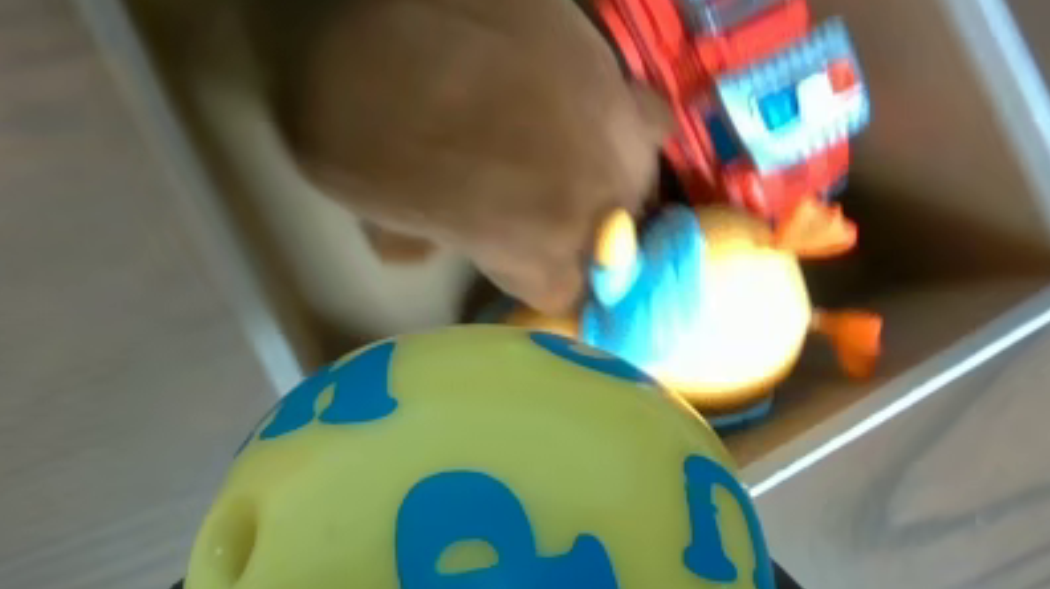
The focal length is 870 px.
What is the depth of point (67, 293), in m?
0.263
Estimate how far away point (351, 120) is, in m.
0.202
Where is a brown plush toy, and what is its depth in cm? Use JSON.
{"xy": [470, 126], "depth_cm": 20.0}
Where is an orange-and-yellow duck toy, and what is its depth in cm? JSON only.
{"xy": [698, 311], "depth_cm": 20.5}
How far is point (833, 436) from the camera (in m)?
0.190
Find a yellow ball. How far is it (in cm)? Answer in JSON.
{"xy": [481, 569], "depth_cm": 6.0}
